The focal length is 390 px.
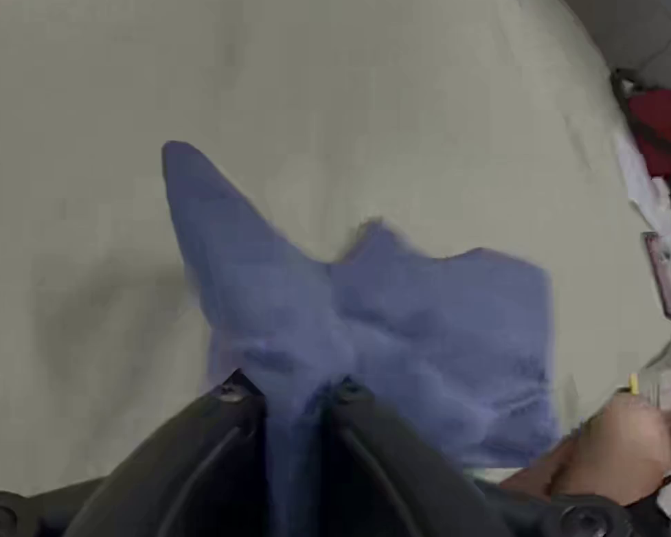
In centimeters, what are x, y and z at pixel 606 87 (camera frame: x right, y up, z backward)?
(77.7, 45.5, -84.5)

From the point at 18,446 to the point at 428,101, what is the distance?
19.05 inches

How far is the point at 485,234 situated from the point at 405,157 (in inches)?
4.59

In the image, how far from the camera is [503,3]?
2.338ft

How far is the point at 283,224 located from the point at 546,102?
588 mm

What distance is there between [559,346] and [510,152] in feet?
0.816

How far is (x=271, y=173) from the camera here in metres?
0.287

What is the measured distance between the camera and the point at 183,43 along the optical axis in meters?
0.282

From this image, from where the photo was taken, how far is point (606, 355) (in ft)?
1.499

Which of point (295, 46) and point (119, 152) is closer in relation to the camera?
point (119, 152)

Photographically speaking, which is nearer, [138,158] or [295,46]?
[138,158]

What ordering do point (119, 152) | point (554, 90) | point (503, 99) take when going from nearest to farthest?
point (119, 152)
point (503, 99)
point (554, 90)

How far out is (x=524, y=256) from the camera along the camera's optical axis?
41.0 cm

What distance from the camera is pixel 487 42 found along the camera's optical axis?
569 mm

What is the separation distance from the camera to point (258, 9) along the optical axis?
33.7cm

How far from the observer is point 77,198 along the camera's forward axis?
0.213 metres

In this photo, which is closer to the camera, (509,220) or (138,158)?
(138,158)

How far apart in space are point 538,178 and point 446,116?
0.170m

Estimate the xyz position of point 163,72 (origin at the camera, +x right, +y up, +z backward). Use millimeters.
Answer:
(-138, 156, -265)

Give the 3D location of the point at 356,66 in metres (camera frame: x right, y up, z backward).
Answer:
(0.027, 0.211, -0.374)

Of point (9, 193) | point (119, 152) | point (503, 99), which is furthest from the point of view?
point (503, 99)

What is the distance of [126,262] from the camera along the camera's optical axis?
0.724 ft

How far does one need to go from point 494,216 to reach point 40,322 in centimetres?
41.8
